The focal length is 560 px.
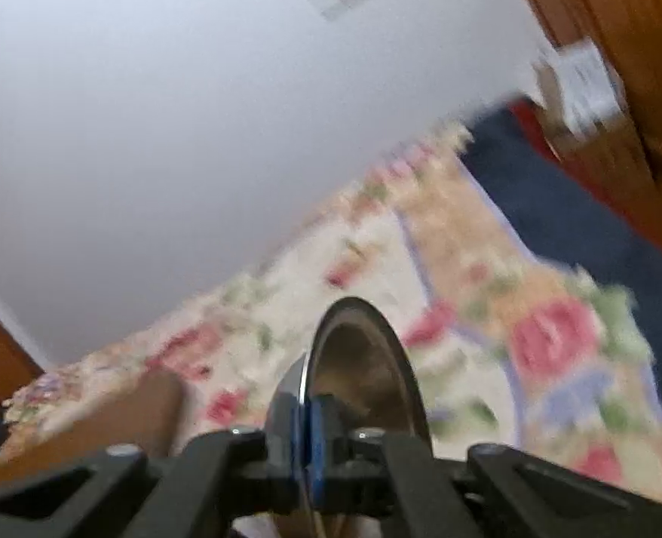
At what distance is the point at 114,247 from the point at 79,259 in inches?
6.82

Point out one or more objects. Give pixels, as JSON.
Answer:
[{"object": "bowl", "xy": [363, 361]}]

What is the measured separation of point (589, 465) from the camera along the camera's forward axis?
15.48 inches

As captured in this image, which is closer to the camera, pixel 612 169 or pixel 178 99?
pixel 612 169

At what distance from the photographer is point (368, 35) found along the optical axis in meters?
1.780

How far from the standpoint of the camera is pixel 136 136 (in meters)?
1.912

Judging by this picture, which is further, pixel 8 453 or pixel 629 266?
pixel 8 453

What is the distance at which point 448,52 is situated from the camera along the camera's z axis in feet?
5.889

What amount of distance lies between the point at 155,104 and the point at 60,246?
2.363 feet

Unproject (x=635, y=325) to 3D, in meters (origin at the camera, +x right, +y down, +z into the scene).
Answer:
(0.295, 0.053, 0.482)

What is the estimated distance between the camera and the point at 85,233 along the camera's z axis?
6.775 feet

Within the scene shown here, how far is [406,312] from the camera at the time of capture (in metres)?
0.759

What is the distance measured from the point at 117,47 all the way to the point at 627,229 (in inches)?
69.65

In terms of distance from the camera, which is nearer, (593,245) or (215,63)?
(593,245)

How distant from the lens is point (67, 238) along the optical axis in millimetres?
2073

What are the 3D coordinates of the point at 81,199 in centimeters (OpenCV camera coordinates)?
(-96.5, -27.2, 200.8)

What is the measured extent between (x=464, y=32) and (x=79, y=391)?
5.339 feet

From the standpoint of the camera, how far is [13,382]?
6.761 feet
